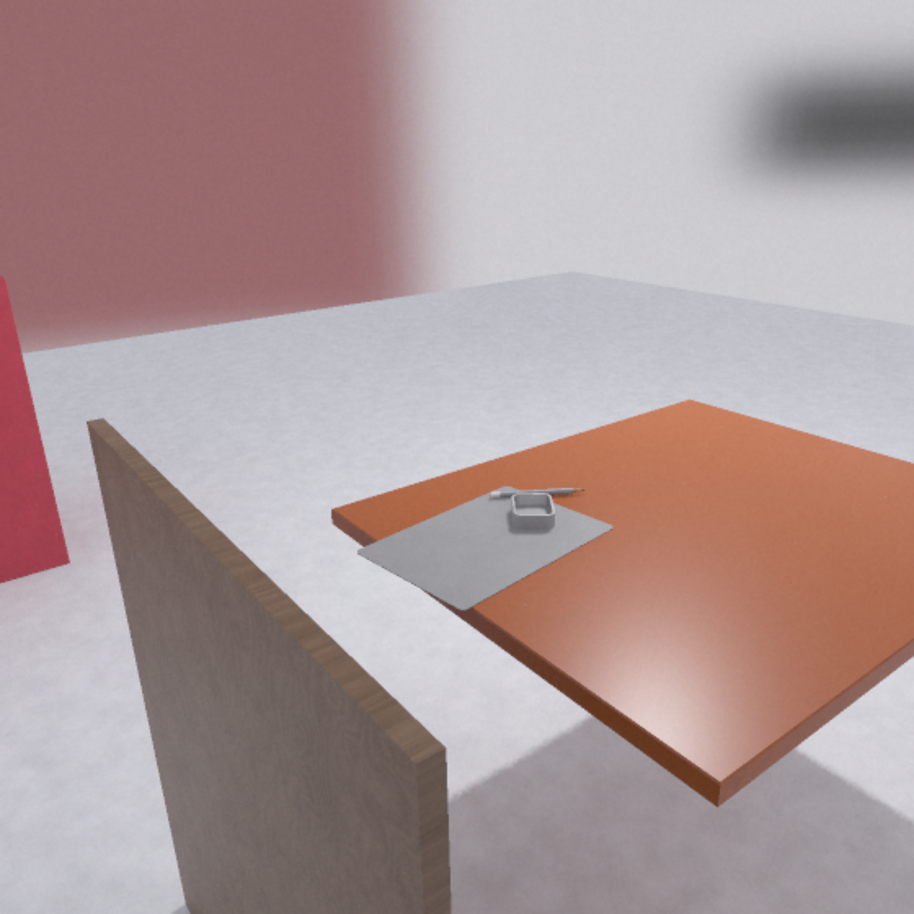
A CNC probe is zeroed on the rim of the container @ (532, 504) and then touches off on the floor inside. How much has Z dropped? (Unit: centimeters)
2 centimeters
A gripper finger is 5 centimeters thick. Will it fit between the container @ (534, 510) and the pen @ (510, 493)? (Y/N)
N
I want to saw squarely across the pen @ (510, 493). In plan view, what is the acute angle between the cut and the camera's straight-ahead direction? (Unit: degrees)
6°
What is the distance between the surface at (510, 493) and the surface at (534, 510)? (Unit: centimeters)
6 centimeters
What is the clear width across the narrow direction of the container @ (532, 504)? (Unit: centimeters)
5 centimeters
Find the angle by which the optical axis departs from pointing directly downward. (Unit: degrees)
68°
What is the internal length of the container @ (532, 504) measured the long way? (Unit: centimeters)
7 centimeters
